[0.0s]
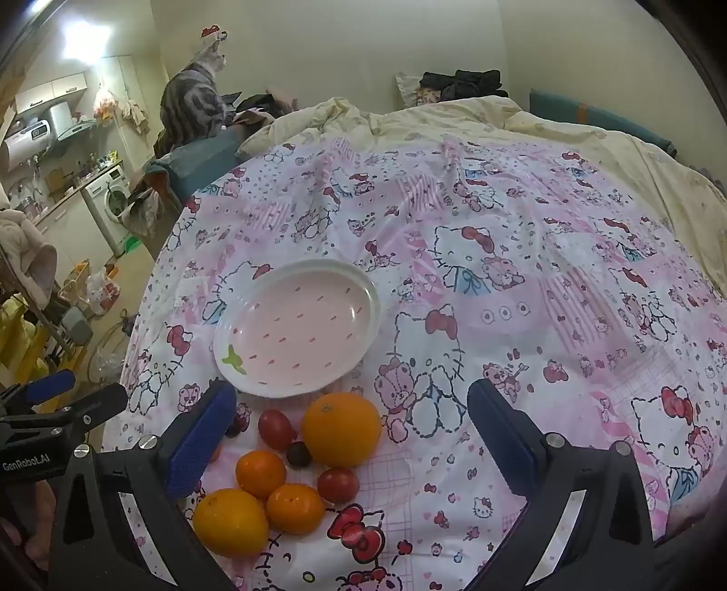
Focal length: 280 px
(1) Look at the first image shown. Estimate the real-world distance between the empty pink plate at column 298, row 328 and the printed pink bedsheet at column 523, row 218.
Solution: 37.3 cm
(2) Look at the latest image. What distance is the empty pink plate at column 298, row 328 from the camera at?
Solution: 32.7 cm
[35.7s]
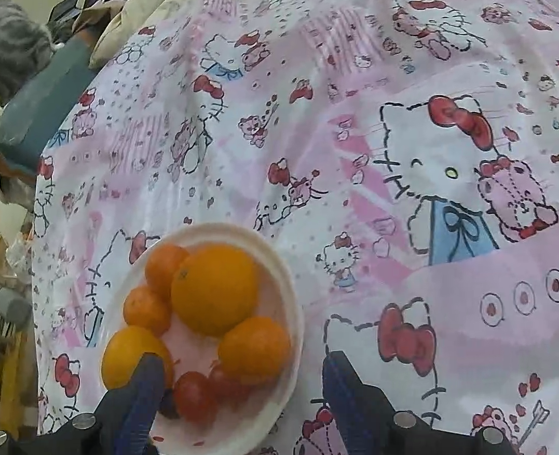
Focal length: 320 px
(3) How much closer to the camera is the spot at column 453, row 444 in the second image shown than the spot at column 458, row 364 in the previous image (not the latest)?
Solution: 18.7 cm
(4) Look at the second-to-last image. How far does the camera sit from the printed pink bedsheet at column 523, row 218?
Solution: 36.9 cm
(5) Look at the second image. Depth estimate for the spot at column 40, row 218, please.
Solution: 40.0 cm
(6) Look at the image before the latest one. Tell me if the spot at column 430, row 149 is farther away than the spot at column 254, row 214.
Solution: yes
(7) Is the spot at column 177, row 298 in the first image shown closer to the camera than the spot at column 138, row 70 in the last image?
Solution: yes
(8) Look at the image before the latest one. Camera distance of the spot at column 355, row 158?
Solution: 70.5 cm
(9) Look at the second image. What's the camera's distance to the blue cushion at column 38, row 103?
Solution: 43.5 cm
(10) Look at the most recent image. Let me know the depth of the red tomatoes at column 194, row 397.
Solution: 18.4 cm
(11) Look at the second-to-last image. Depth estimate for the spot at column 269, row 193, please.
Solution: 56.9 cm
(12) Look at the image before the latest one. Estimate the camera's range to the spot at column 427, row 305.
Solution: 30.0 cm
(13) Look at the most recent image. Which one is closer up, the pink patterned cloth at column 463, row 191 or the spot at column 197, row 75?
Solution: the pink patterned cloth at column 463, row 191
